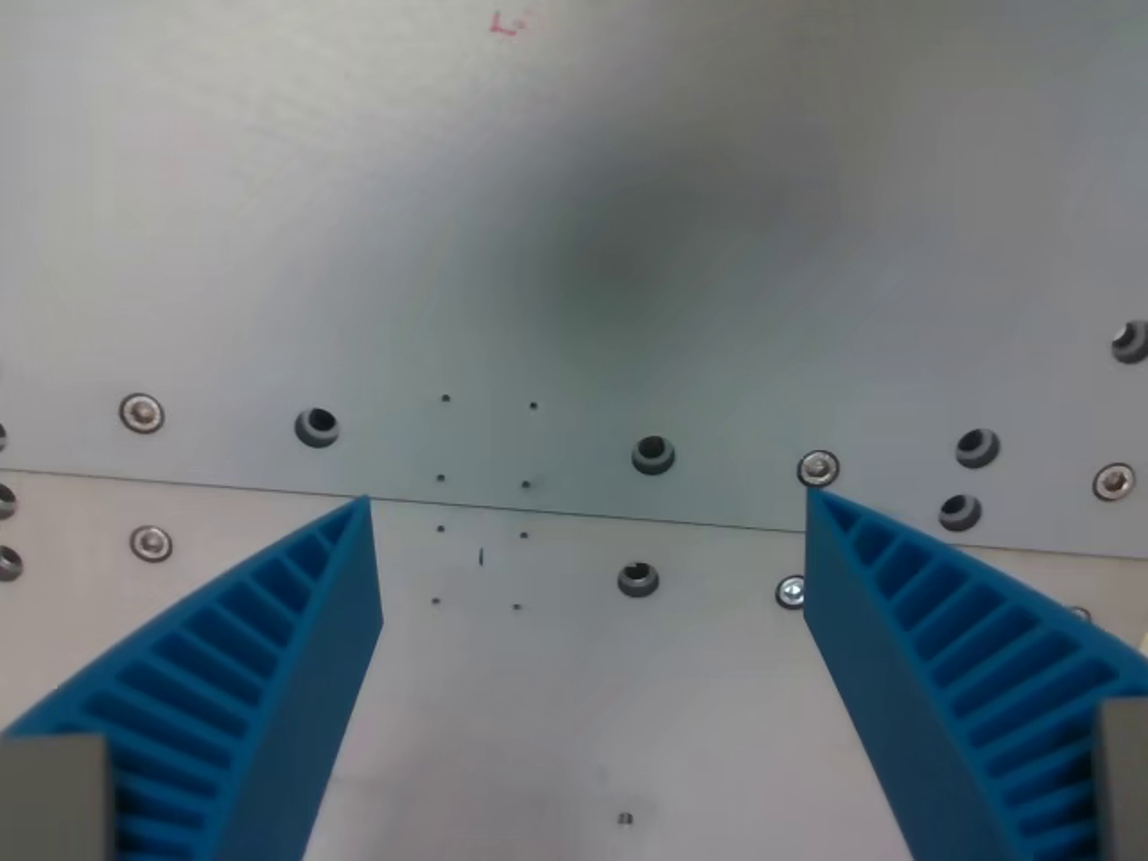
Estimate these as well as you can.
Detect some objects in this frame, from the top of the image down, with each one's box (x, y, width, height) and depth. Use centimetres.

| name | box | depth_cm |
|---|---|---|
| metal screw | [120, 393, 45, 41] | 45.0 |
| metal screw | [796, 450, 43, 38] | 46.2 |
| metal screw | [1092, 463, 43, 39] | 46.9 |
| metal screw | [129, 526, 45, 37] | 47.4 |
| metal screw | [0, 545, 23, 36] | 47.9 |
| metal screw | [775, 576, 30, 34] | 48.3 |

